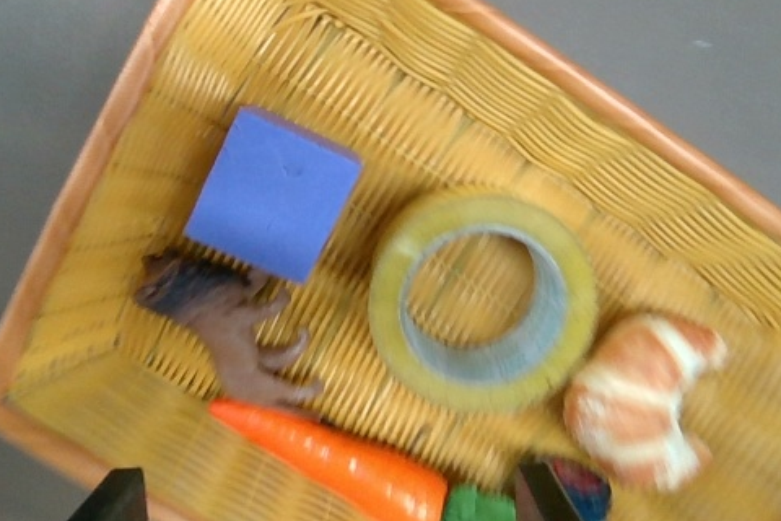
[request] If a scanner bar swept this photo starting at its right side, which would it pass over sooner, the cube at (x=279, y=186) or the tape?
[reply] the tape
[request] Which would be less likely to stick out past the edges of a small coaster if placed on it, the tape or the cube at (x=279, y=186)?
[reply] the cube
[request] Held at the same distance in front of a wrist camera, which would block less of the view, the tape or the cube at (x=279, y=186)?
[reply] the cube
[request] After rotating the image 180 degrees, would the tape be shown higher than the cube at (x=279, y=186)?
[reply] yes
[request] With pixel rows counted downward from the top edge, which has the smaller row number, the carrot or the cube at (x=279, y=186)?
[reply] the cube
